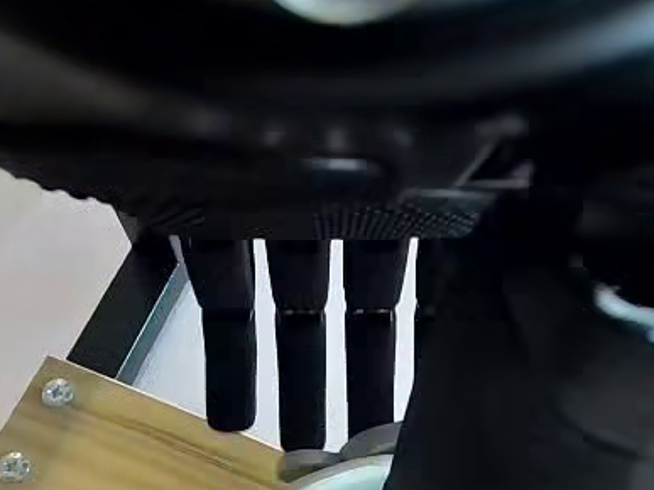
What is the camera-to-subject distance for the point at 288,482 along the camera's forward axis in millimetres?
144

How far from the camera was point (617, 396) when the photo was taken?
0.131 feet

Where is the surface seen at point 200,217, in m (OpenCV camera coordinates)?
(-0.018, -0.004, 0.072)

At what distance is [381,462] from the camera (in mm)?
88

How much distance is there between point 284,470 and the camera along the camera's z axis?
13.6 cm

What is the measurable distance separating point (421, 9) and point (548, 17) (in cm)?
1.0

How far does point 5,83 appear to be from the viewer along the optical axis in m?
0.052

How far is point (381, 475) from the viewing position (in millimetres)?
88

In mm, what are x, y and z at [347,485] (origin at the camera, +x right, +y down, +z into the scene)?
(4, 46, 91)

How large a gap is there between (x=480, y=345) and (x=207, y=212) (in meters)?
0.040

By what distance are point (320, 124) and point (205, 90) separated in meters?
0.011

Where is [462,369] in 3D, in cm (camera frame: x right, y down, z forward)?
(1.4, 1.3, 5.0)

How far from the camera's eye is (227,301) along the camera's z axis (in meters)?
0.167

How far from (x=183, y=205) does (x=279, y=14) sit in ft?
0.102

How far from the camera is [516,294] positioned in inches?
1.84

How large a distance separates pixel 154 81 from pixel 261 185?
0.61 inches

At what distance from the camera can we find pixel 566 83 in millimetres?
46

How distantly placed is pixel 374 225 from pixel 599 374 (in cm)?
3.6
